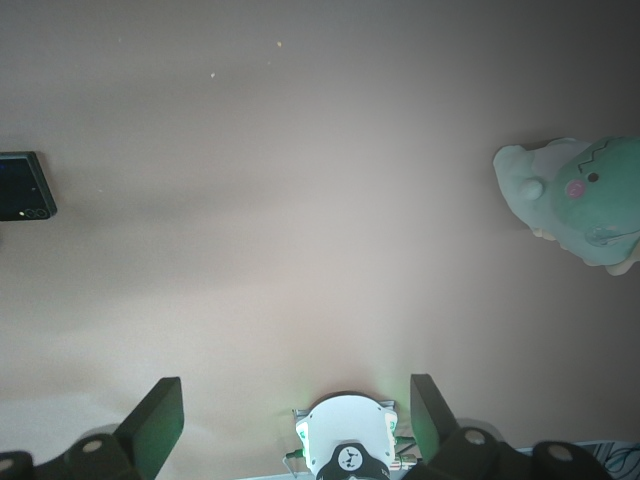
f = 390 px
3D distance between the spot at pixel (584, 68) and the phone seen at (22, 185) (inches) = 26.3
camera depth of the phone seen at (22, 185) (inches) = 18.0
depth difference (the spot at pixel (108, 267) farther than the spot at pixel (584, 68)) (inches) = 4.1
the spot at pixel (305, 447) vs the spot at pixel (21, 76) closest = spot at pixel (21, 76)
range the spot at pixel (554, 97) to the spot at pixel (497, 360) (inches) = 17.1
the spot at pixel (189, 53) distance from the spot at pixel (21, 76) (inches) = 7.2
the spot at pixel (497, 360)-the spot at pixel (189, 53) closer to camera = spot at pixel (189, 53)
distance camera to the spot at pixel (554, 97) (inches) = 17.6
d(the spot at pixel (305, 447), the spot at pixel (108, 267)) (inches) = 17.6
